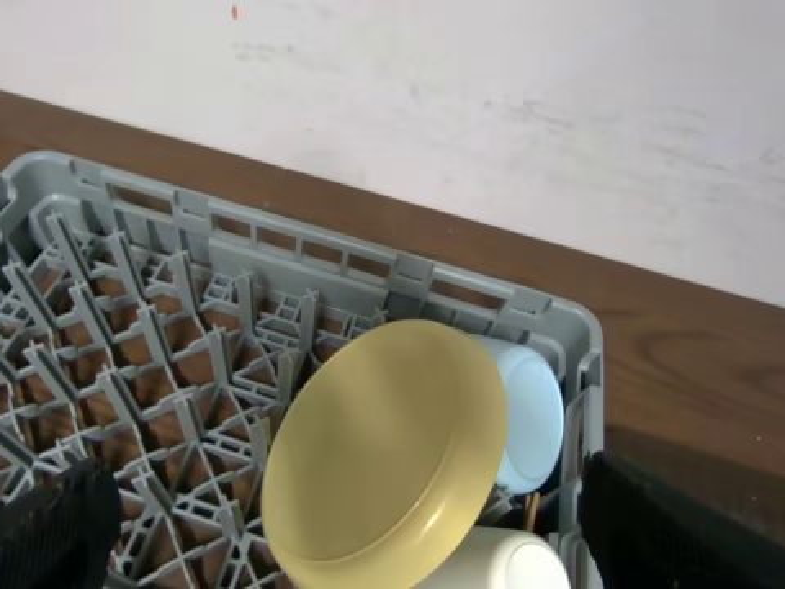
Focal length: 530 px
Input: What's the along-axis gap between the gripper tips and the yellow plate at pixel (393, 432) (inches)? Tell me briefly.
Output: 6.6 inches ahead.
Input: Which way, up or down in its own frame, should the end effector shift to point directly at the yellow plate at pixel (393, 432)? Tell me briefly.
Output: Go down.
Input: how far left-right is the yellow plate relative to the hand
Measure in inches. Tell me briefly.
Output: 1.1 inches right to line up with the yellow plate.
